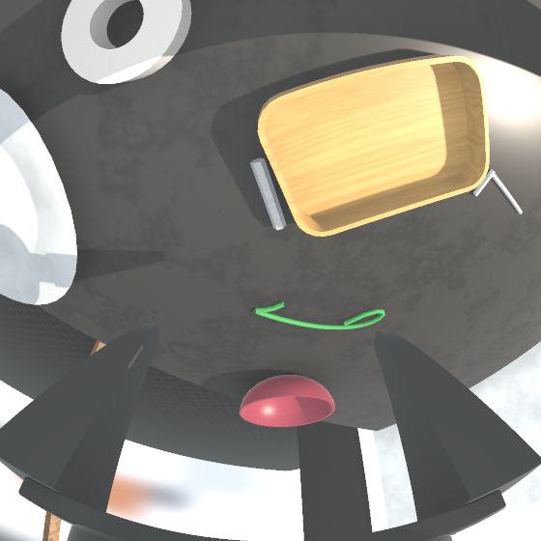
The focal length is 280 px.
how much up/down does the arm need to go, in the end effector's frame, to face the spot at pixel (98, 10) straight on
A: 15.9 centimetres up
B: 15.9 centimetres down
A
how far sideways is the tray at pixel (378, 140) from the tool tip
A: 6.6 centimetres to the right
B: 6.6 centimetres to the left
A
How far is the bowl located at (286, 407) beyond where the jaws currently end, along the gripper axis?
A: 15.1 centimetres
B: 22.3 centimetres
A
